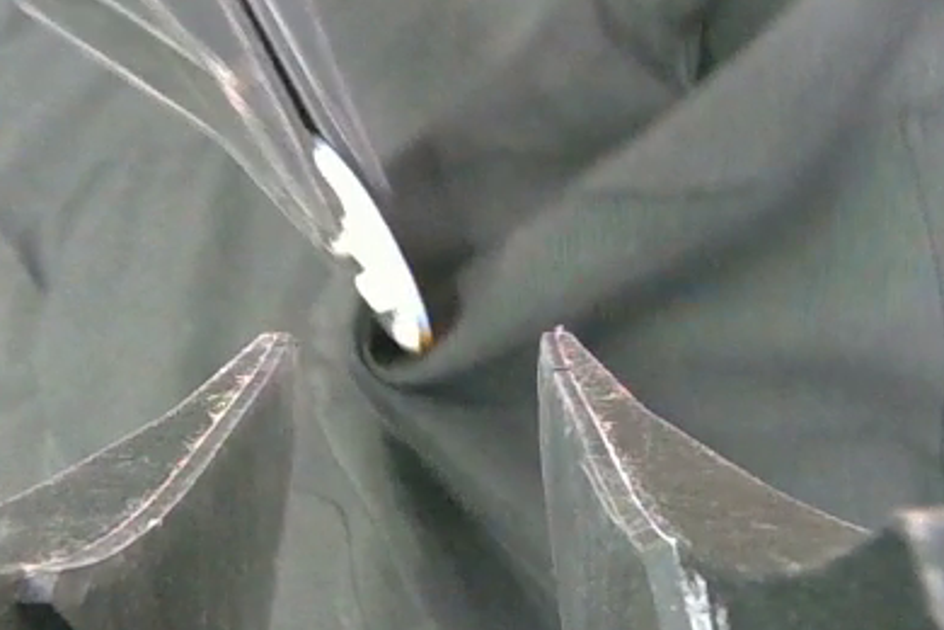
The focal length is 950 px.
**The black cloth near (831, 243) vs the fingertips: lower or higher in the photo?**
higher

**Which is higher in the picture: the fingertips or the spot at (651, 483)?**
the fingertips

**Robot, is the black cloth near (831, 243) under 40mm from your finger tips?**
no

